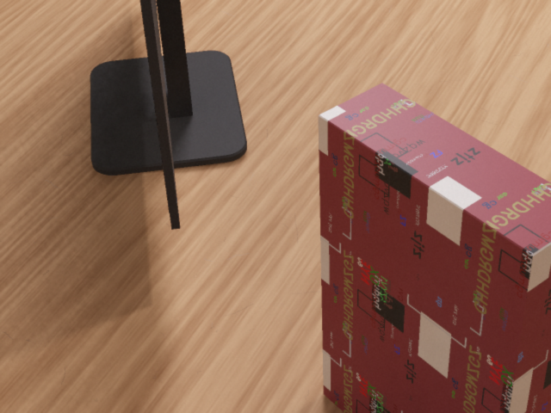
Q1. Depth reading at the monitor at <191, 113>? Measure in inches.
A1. Estimated at 47.9 inches.

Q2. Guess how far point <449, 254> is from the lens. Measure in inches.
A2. Approximately 26.7 inches.

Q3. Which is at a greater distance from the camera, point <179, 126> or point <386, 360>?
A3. My answer is point <179, 126>.

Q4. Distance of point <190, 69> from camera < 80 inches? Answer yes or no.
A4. yes

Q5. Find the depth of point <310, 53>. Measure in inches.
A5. About 52.3 inches.

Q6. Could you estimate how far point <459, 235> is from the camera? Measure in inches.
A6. The depth is 26.0 inches.

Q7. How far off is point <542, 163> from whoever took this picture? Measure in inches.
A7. Its depth is about 45.0 inches.

